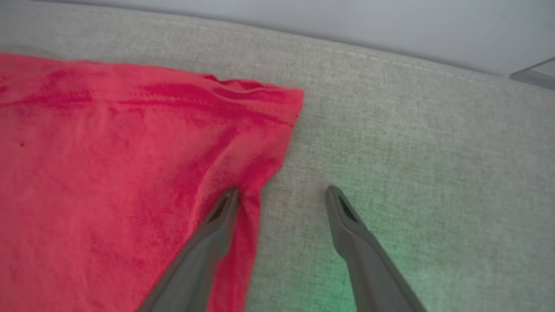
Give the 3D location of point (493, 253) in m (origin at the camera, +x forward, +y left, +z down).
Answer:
(0.110, -0.118, 0.053)

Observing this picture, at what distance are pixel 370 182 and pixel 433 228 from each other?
0.136ft

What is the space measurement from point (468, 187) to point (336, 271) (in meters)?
0.088

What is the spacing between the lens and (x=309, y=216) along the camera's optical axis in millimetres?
114

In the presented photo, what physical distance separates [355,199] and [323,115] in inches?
1.96

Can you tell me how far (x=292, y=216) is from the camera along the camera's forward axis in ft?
0.374

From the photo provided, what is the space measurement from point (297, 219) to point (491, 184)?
0.373 feet

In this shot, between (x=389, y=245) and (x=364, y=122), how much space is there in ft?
0.222

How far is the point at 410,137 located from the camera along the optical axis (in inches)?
4.81

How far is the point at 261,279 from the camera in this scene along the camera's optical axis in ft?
0.354

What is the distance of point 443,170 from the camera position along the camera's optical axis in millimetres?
119

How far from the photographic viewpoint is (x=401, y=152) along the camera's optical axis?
0.121m

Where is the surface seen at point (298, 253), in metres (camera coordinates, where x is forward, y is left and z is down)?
(0.110, -0.012, 0.051)

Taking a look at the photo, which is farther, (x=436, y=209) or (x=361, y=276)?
(x=436, y=209)

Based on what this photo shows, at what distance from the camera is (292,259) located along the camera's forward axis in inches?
4.33

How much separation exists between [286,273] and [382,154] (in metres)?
0.083

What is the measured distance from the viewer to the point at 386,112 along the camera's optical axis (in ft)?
0.401

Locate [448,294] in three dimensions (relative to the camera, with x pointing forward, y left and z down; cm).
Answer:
(10.6, -8.9, 7.2)

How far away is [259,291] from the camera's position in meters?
0.107

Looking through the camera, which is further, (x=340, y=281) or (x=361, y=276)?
(x=340, y=281)

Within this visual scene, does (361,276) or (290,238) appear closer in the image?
(361,276)
